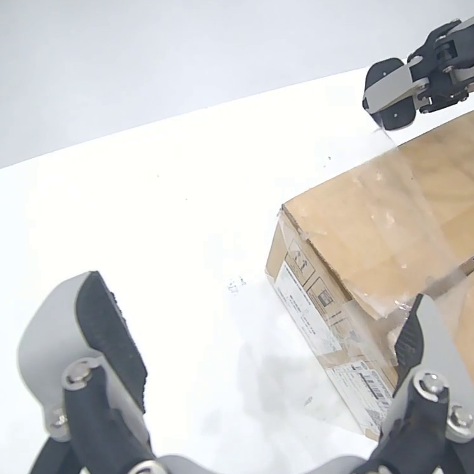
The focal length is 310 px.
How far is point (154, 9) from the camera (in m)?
1.370
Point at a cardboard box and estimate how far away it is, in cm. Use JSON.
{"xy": [414, 219], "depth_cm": 24.5}
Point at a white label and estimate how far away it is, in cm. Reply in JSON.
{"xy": [315, 320], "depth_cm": 30.7}
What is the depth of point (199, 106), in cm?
123.1
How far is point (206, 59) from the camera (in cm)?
131.0
